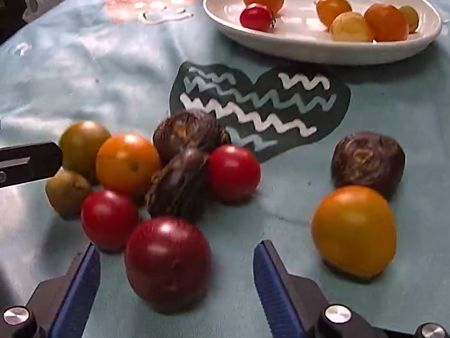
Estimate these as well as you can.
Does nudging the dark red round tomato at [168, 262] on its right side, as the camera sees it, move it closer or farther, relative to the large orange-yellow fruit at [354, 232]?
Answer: farther
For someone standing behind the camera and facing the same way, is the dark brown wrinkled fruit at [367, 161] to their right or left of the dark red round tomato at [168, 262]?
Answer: right
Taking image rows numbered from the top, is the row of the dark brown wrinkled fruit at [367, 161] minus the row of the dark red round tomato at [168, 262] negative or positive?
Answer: negative
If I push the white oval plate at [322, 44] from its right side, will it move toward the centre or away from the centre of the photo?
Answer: toward the centre
